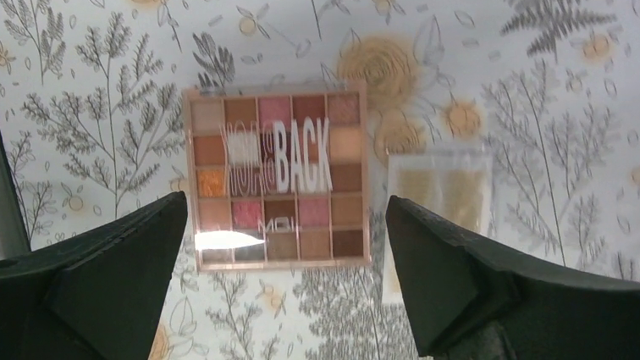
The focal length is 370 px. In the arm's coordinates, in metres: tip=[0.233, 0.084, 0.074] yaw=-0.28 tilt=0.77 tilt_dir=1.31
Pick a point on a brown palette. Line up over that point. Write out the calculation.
Brown palette: pixel (278, 150)
Going straight down, the gripper lands at: (286, 182)
Offset right in the picture ~ -0.005 m
Offset up in the picture ~ 0.019 m
Picture right, in the arm's axes = (cos(yaw), sin(yaw)) = (cos(-0.28), sin(-0.28)) = (0.961, -0.276)
Picture up, in the arm's axes = (-sin(yaw), cos(yaw)) = (0.276, 0.961)
Move = offset right * picture right + offset up * picture up = -0.005 * (0.961, -0.276) + 0.019 * (0.276, 0.961) = (0.000, 0.020) m
New position = tip + move = (0.233, 0.084) + (0.000, 0.020) = (0.233, 0.104) m
Distance to move = sqrt(0.000**2 + 0.020**2) = 0.02000 m
Lined up to begin with (within 0.02 m)? 0.02000 >= 0.02, so no
